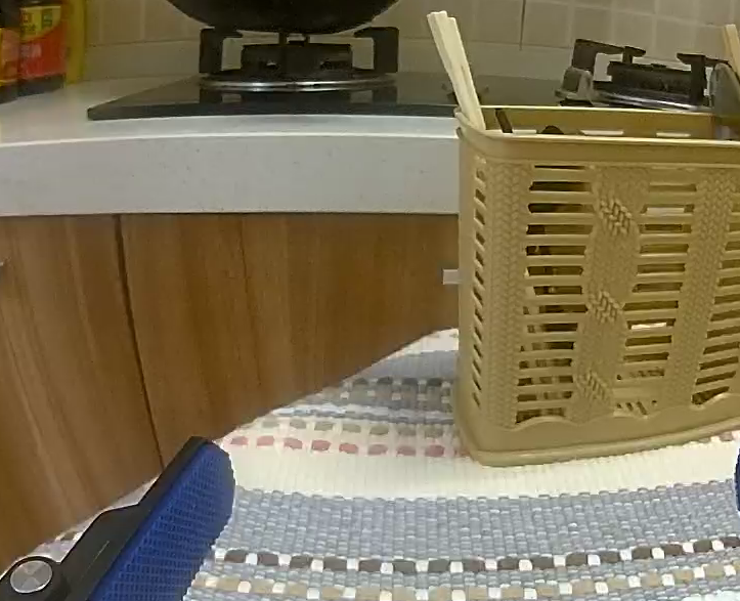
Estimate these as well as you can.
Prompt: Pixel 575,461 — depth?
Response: 0.27 m

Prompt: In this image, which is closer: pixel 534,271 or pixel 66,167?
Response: pixel 534,271

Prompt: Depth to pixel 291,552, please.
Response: 0.23 m

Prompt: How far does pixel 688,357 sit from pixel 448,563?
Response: 0.14 m

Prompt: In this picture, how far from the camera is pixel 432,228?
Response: 0.40 m

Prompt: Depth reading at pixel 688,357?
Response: 0.25 m

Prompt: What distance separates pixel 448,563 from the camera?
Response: 0.22 m

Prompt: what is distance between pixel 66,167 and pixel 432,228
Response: 0.25 m

